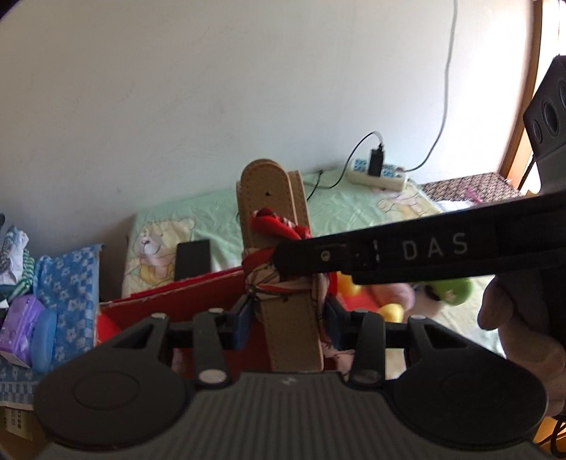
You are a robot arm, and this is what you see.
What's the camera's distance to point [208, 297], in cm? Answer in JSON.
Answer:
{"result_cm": 30.4}
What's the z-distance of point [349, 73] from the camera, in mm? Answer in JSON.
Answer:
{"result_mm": 536}
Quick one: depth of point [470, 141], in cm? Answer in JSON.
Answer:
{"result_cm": 83.1}
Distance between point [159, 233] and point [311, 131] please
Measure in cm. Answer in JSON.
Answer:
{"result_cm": 43.9}
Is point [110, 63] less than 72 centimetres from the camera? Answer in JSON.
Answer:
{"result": true}
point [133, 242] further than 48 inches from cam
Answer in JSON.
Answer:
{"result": false}
